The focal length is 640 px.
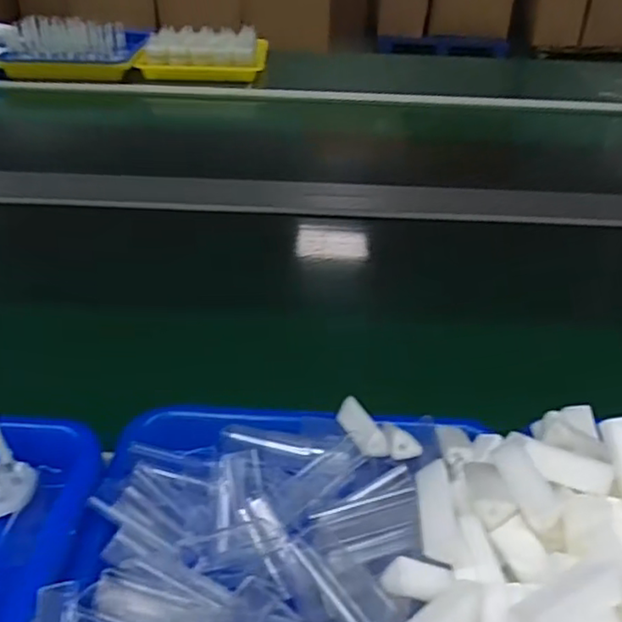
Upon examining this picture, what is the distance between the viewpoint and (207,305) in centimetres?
68.8

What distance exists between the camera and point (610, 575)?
0.265 metres

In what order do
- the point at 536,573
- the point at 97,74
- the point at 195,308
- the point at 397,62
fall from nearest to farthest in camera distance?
the point at 536,573, the point at 195,308, the point at 97,74, the point at 397,62

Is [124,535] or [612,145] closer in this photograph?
[124,535]

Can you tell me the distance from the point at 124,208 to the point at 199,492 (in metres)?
0.344

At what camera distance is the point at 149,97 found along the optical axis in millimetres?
1309

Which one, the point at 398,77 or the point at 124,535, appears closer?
the point at 124,535

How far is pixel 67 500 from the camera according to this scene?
13.92 inches

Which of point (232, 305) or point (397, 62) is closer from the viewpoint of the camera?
point (232, 305)

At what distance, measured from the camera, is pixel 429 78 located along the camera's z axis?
170.7 cm

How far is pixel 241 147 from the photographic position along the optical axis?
1493 millimetres

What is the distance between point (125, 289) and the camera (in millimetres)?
626

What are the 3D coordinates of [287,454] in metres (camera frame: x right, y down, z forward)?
(-0.014, 0.087, 0.388)

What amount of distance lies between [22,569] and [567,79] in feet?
5.075

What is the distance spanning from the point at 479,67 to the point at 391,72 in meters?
0.226

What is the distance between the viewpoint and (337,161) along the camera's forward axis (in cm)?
168.4

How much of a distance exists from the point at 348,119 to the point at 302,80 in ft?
0.642

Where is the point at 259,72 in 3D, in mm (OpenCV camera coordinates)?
(-101, -470, 1265)

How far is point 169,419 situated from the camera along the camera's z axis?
405mm

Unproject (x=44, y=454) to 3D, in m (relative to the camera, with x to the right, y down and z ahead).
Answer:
(-0.158, 0.085, 0.380)

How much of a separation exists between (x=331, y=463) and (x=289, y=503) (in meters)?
0.037

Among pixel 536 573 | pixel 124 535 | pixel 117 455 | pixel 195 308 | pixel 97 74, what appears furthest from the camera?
pixel 97 74

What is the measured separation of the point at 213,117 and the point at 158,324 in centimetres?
88.9
